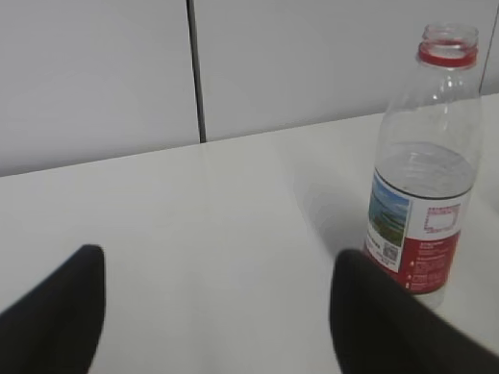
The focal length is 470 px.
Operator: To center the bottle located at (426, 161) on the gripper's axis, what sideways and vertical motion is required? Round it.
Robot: Right 13 cm; down 4 cm
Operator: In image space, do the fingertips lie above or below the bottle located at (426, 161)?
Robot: Below
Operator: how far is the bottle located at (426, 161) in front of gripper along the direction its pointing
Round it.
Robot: About 17 cm
